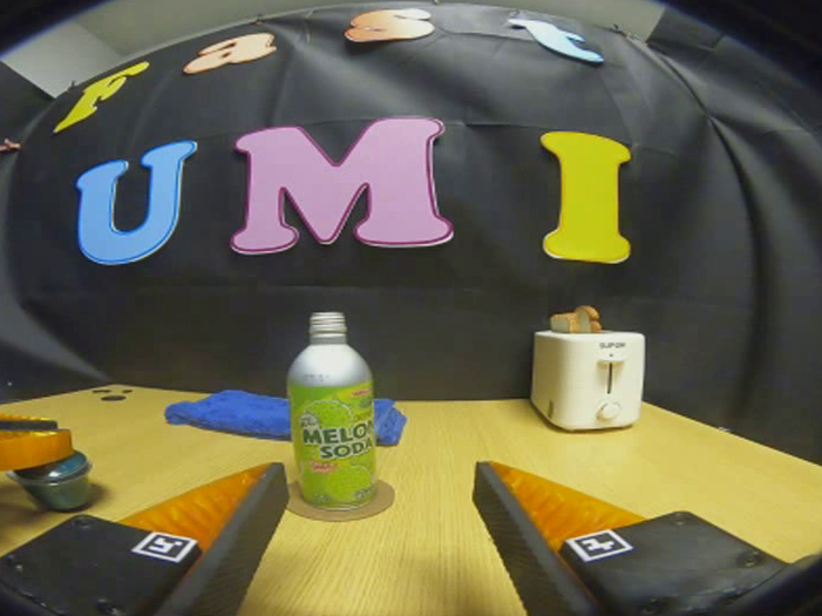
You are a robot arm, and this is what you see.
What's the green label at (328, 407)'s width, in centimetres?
About 5.9 cm.
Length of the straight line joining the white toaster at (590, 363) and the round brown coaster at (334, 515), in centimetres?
About 34.5 cm.
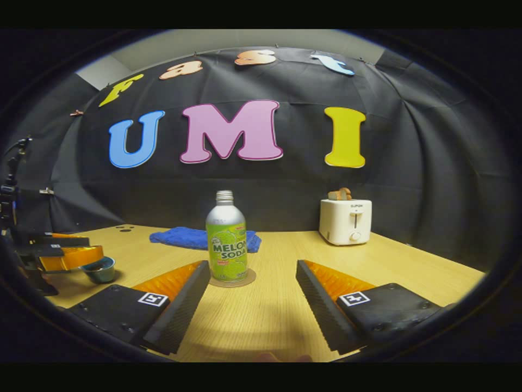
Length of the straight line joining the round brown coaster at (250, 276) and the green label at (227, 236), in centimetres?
About 10.6 cm.
